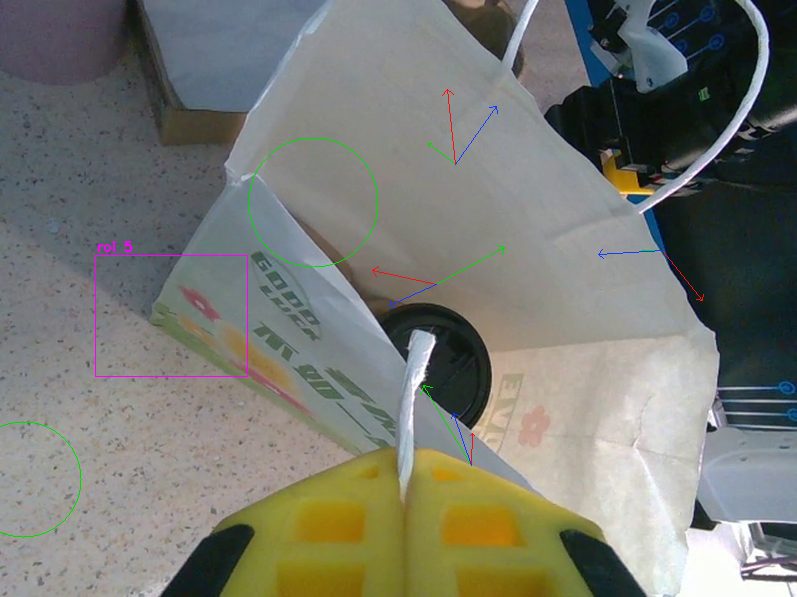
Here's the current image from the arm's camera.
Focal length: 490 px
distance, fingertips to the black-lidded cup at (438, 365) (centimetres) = 20.3
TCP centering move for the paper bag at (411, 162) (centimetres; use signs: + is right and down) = [+0.2, -2.2]
